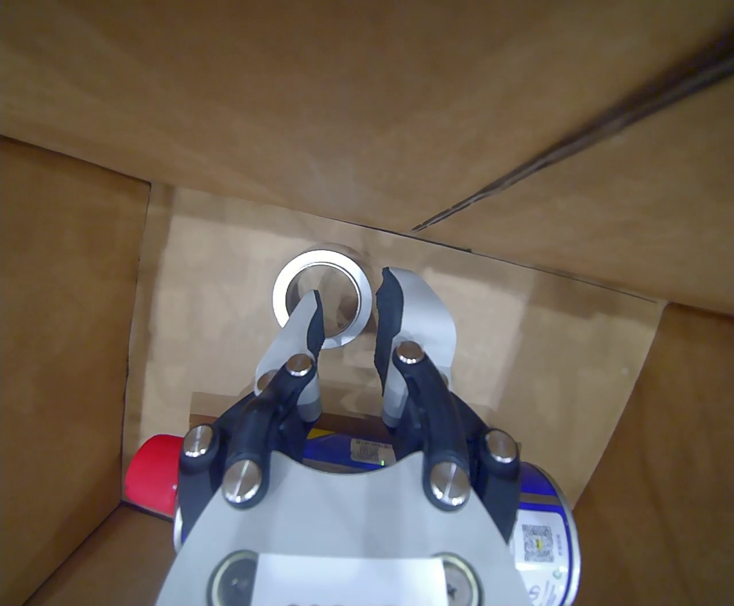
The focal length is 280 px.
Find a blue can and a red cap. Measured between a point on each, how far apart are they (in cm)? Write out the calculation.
Blue can: at (543, 517), depth ≈ 10.1 cm
Red cap: at (149, 474), depth ≈ 11.5 cm
Offset across the image ≈ 16.9 cm
Depth offset = 11.5 − 10.1 = 1.4 cm
Straight-line distance = √(offset across the image² + depth offset²) = √(16.9² + 1.4²) = 17.0 cm
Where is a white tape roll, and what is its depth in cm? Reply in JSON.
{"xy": [298, 268], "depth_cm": 13.6}
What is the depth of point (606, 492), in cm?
13.9
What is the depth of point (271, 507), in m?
0.055
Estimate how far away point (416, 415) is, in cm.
7.2
